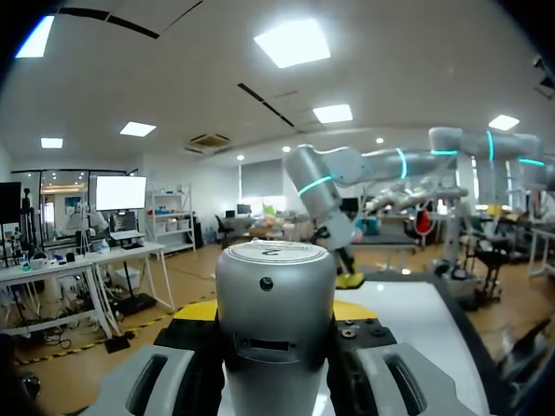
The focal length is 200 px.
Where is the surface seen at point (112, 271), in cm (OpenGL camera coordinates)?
(-237.4, -88.0, -198.2)

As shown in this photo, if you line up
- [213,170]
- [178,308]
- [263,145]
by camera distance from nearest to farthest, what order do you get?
[178,308]
[263,145]
[213,170]

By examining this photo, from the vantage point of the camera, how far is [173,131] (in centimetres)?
323.5

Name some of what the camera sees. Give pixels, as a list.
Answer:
- probe (274, 304)

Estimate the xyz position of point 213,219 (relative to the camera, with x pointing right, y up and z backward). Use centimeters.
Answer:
(-185.1, -32.6, -548.0)

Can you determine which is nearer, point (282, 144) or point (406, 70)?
point (406, 70)

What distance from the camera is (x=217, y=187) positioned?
564.0 cm

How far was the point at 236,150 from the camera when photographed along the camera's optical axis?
473.9 cm

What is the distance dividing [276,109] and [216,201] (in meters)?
3.468

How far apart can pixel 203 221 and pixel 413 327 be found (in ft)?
17.941

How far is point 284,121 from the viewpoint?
345.4 cm

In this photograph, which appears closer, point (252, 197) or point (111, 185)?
point (111, 185)

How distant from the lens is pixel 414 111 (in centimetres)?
252.5

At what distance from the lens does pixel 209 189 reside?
5.428 metres

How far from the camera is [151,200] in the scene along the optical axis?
12.729 ft

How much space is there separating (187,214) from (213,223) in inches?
36.42

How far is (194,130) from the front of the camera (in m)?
3.393

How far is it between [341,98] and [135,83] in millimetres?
2853
